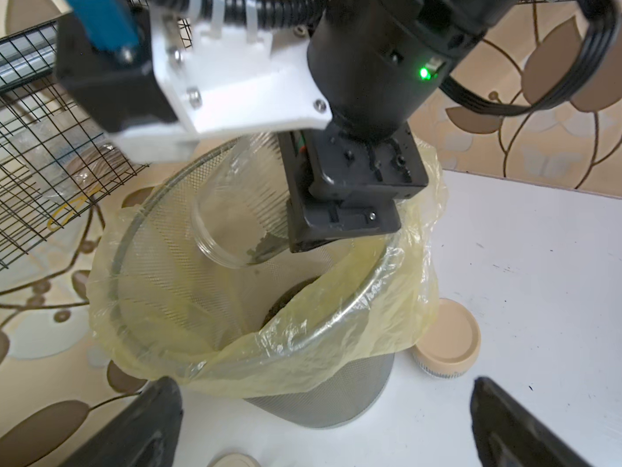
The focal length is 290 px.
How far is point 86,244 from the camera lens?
401 millimetres

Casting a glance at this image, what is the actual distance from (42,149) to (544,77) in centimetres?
72.6

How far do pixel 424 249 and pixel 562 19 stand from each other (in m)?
0.476

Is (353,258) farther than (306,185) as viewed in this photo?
Yes

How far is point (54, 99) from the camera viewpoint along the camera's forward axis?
335 millimetres

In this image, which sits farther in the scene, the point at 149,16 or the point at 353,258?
the point at 353,258

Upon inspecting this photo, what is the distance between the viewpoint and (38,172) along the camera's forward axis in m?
0.342

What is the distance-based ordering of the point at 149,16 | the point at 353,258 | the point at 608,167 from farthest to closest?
the point at 608,167 → the point at 353,258 → the point at 149,16

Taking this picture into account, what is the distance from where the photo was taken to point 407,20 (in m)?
0.108

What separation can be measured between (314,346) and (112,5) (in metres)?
0.166

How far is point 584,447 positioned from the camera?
308 mm

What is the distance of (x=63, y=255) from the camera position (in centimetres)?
38.5

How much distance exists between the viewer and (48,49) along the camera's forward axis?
306mm

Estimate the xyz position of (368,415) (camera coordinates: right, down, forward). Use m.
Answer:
(0.076, 0.222, 0.385)

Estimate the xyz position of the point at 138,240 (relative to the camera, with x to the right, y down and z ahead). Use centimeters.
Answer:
(-16.5, 0.6, 29.3)

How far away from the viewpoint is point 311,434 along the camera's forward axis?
1.281ft

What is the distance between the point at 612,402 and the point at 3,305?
70.1 centimetres

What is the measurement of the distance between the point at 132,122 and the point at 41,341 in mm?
407

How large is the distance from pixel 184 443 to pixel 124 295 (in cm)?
29.5

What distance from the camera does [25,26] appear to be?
0.306 metres

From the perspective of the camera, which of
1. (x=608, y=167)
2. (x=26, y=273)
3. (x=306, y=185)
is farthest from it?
(x=608, y=167)

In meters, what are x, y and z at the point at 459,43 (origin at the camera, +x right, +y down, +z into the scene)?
(0.060, -0.071, 0.113)

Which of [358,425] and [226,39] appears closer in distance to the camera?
[226,39]
